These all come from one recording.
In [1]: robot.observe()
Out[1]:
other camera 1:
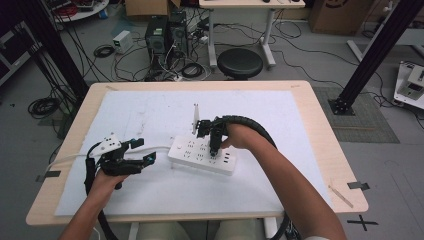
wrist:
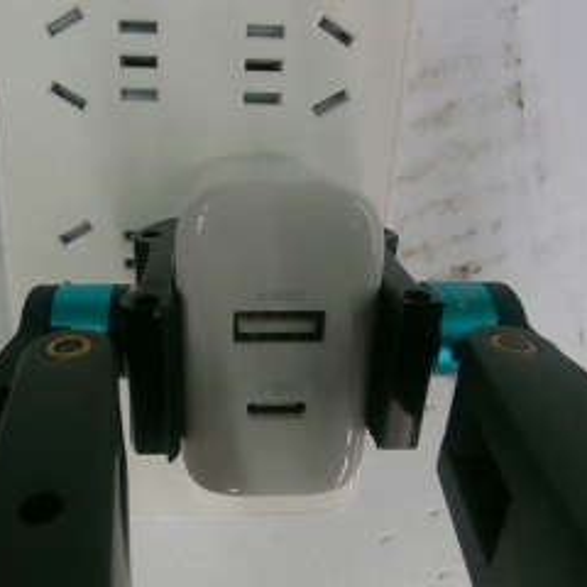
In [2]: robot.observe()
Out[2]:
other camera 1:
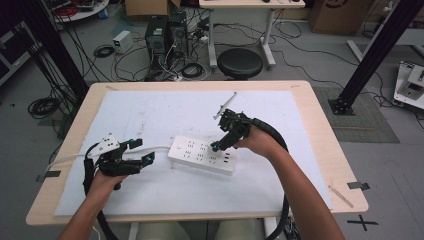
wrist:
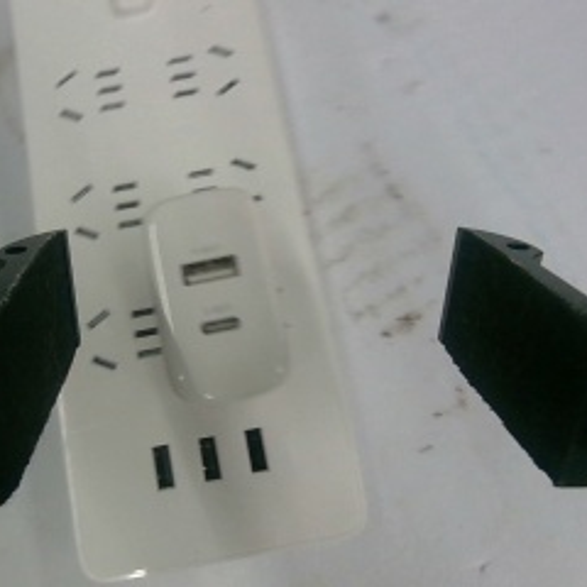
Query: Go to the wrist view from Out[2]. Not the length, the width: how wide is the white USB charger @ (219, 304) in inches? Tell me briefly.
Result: About 1.3 in across.
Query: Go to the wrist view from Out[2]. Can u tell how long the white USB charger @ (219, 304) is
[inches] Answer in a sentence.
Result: I'd guess 2.6 in.
